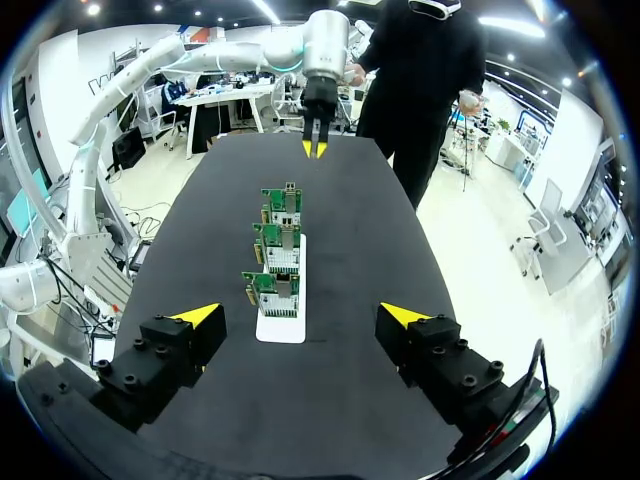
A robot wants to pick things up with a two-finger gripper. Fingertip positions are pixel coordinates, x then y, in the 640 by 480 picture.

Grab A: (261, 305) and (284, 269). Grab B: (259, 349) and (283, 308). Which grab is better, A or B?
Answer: A

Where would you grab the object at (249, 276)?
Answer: [[239, 283], [308, 291]]

